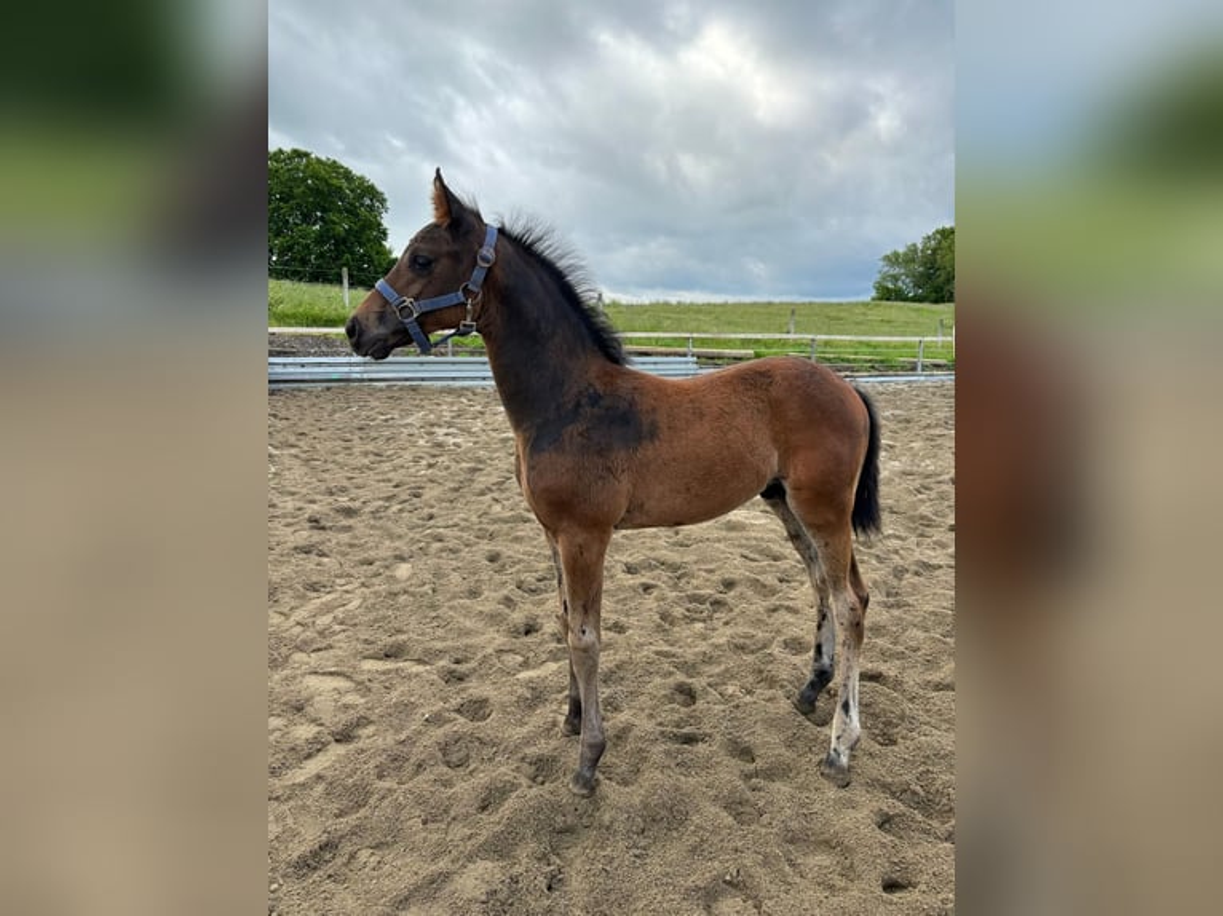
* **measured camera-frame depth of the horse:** 1.66 meters
